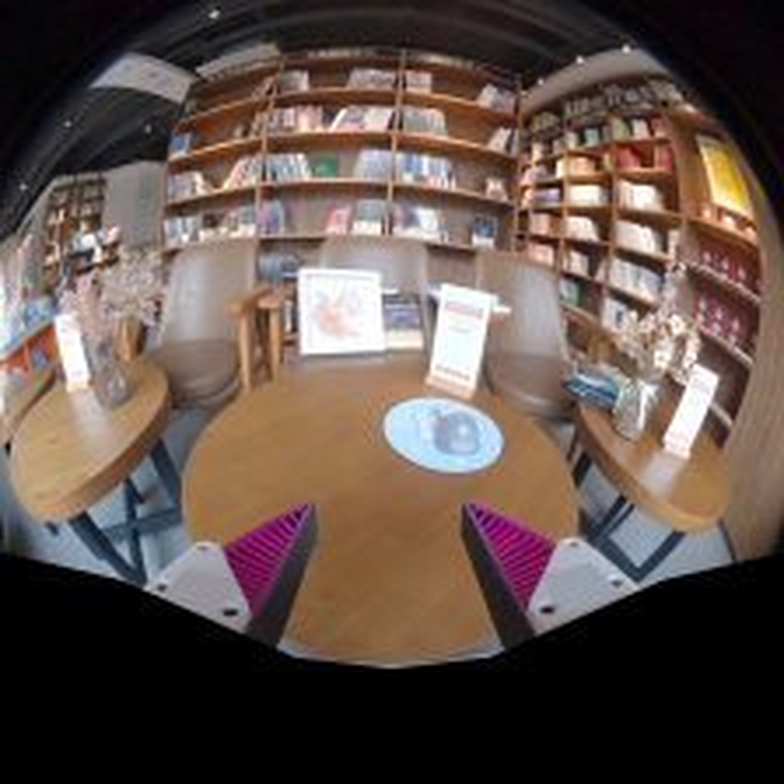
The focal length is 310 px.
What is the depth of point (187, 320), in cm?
104.5
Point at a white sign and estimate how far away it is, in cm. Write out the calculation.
Position in the image: (460, 330)
Edges: (435, 335), (480, 344)
Apparent size = √((480 - 435)² + (344 - 335)²) = 46 px
Actual size ≈ 9.3 cm
Distance = focal length · actual size / apparent size = 310 · 9.3 / 46 = 62.7 cm
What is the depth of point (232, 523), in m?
0.300
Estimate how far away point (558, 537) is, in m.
0.320
